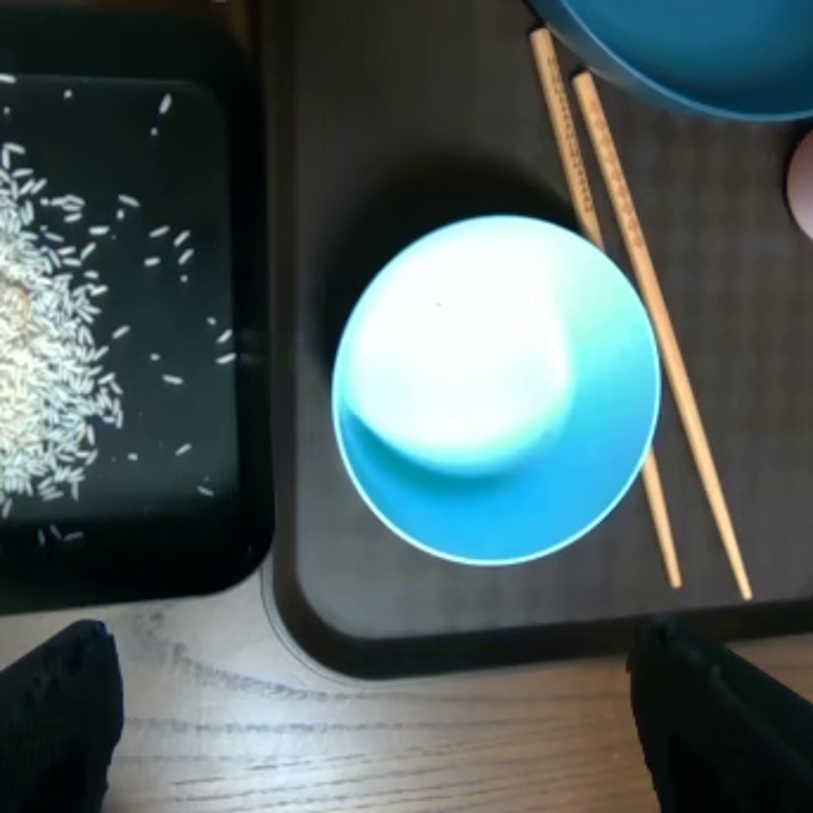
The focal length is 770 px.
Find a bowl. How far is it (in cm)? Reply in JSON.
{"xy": [498, 359], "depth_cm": 30.9}
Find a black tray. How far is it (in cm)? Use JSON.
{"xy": [408, 122], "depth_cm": 29.6}
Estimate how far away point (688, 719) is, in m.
0.074
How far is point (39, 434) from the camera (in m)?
0.275
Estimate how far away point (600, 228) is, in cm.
31.6
